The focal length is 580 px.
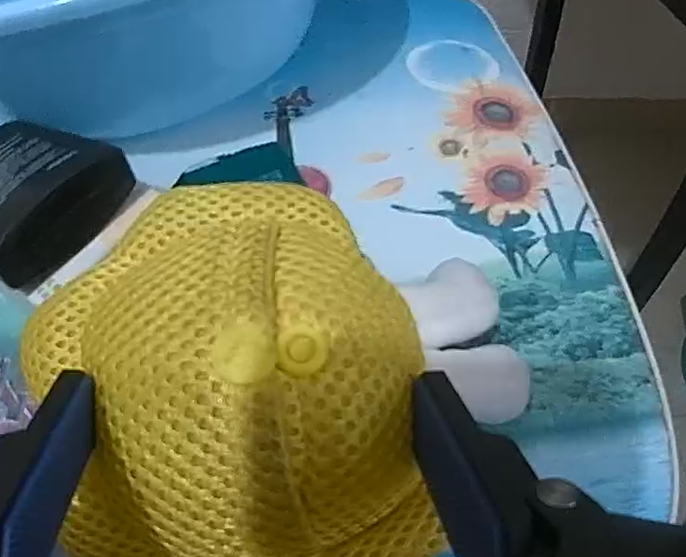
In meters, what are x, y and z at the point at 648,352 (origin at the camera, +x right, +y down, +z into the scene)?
(0.108, 0.027, 0.182)

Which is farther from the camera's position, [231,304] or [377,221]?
[377,221]

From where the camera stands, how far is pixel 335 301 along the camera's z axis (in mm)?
121

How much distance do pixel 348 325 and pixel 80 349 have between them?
0.063 m

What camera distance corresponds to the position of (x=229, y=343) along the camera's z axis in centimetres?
10.7

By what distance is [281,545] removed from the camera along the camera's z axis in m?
0.105

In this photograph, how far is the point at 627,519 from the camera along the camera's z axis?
0.078m

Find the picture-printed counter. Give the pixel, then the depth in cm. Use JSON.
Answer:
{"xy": [571, 308], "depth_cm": 19.4}

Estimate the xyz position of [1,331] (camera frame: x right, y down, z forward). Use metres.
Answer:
(-0.125, 0.022, 0.185)

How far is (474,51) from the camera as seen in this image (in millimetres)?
292

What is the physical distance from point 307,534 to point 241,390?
1.29 inches

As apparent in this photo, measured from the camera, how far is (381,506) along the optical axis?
115mm

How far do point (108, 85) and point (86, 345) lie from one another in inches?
5.11

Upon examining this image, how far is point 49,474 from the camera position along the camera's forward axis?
3.17 inches

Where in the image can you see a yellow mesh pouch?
(237,401)

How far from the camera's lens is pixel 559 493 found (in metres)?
0.081

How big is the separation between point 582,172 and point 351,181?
0.859 m

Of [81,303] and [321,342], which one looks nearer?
[321,342]
